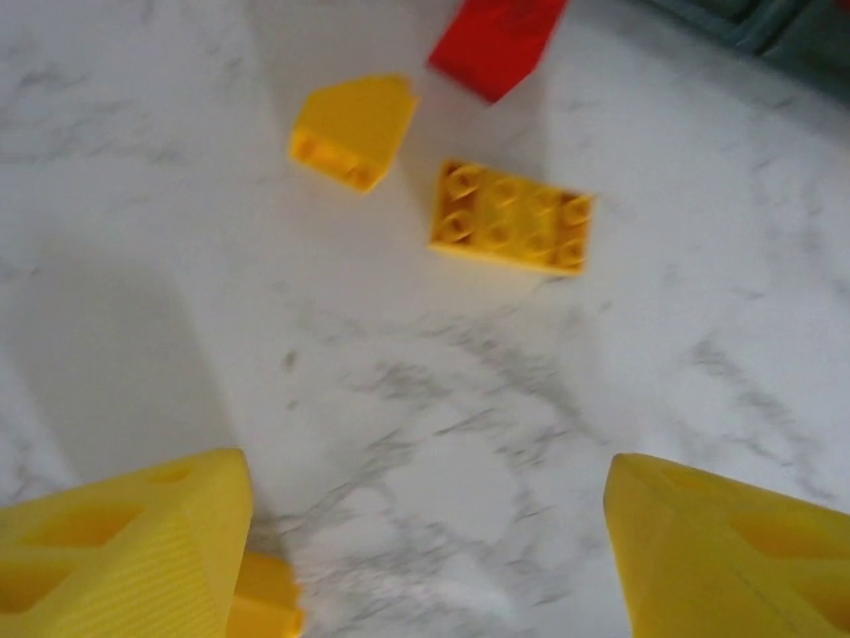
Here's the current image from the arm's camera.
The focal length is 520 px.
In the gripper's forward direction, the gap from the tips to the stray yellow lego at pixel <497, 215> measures 117 millimetres.
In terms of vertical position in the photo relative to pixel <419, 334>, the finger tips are further down.
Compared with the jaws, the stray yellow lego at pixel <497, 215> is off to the right.
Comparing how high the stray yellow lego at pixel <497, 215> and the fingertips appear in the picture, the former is higher.
